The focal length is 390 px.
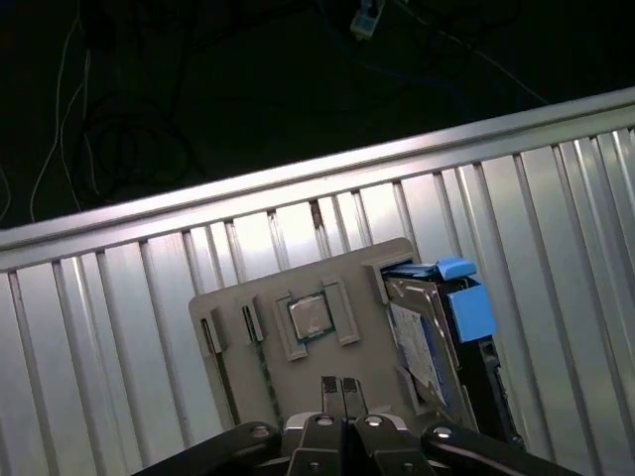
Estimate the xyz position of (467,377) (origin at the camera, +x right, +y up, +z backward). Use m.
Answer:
(0.079, -0.070, -0.204)

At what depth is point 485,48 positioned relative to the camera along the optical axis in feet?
3.921

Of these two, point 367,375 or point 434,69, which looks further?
point 434,69

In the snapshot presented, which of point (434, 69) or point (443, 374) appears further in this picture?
point (434, 69)

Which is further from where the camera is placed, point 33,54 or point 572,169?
point 33,54

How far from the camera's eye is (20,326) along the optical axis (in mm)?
345

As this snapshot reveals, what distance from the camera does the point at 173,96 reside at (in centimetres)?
114.9

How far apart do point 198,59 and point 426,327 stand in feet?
3.830

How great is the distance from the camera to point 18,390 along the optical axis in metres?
0.341

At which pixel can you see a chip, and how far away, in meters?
(310, 318), 0.339 meters

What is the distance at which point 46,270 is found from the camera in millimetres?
347

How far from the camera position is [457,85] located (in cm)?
118.4

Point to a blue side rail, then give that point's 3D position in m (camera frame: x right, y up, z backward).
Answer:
[466, 303], at (0.077, -0.031, -0.201)

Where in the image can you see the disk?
[421, 342]

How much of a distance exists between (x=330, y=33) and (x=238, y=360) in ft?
3.642

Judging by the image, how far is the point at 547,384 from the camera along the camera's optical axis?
1.183ft

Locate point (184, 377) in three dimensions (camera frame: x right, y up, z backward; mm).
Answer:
(-119, -120, -349)

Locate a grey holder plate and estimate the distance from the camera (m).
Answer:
[238,297], 0.346 m

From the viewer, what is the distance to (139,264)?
352 mm

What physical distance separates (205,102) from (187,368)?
980 millimetres

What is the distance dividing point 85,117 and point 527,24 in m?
1.379
